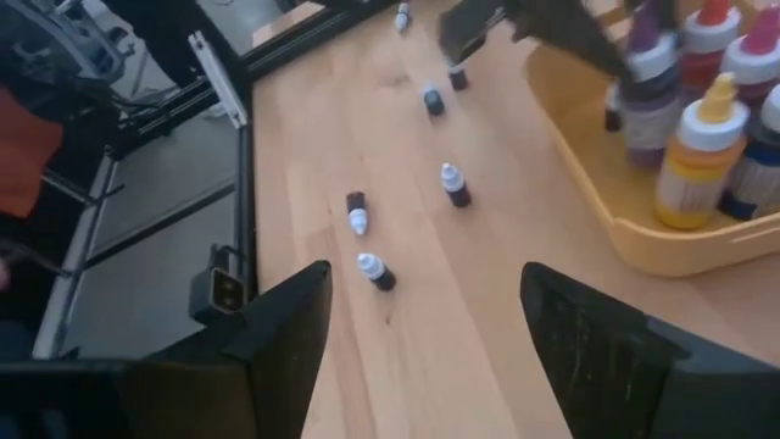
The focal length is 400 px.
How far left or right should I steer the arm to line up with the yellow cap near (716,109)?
158 millimeters to the right

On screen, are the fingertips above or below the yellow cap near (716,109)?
below

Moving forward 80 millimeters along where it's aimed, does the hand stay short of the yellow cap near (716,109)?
yes

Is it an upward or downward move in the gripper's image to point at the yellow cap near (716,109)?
up

